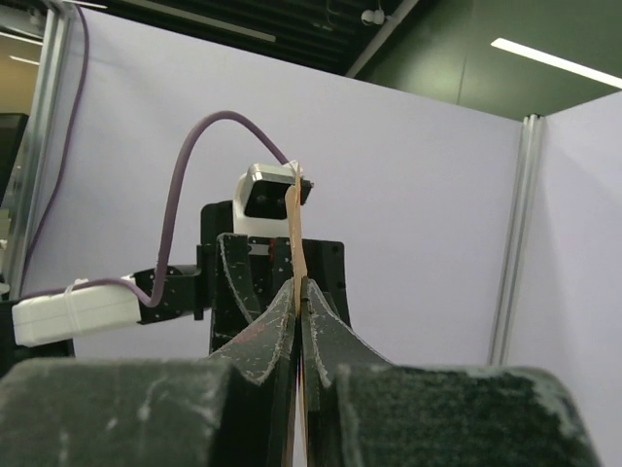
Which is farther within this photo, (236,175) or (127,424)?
(236,175)

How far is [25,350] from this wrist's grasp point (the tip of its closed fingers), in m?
0.46

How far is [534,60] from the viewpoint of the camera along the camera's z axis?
1.32 m

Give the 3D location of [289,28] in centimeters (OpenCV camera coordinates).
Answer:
(-16.6, -158.8, 289.3)

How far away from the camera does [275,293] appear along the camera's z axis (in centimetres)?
31.3

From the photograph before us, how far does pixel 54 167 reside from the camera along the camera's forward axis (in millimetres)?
712

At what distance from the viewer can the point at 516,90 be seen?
1375 mm

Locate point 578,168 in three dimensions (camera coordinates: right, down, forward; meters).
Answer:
(0.557, -0.141, 0.783)

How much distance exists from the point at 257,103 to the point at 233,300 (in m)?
0.59

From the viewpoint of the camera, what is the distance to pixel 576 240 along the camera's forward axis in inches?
29.90

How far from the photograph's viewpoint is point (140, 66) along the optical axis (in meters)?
0.74

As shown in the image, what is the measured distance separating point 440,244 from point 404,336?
0.727ft

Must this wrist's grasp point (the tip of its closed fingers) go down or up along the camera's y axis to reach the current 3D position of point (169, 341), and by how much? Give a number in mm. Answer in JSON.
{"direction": "down", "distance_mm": 188}

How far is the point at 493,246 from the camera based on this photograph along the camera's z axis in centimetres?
89.0

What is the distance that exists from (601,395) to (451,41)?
1.75 metres

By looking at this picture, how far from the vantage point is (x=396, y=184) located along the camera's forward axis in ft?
2.75

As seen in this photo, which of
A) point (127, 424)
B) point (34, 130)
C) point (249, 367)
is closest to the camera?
point (127, 424)

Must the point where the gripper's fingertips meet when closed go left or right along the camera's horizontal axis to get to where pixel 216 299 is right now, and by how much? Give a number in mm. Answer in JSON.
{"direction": "left", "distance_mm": 67}

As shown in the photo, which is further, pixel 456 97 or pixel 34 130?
pixel 456 97

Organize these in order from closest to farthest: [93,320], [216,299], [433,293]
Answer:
[216,299] → [93,320] → [433,293]

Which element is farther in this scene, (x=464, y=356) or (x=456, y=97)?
(x=456, y=97)

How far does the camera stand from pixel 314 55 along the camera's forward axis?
118.88 inches

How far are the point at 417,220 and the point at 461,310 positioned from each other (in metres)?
0.24

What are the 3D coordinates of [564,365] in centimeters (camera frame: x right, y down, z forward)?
(49.3, 25.0, 73.2)

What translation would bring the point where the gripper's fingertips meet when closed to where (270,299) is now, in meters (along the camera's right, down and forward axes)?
(-0.030, 0.032, 0.167)

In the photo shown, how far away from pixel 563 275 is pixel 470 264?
182 mm

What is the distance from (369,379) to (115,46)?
0.88m
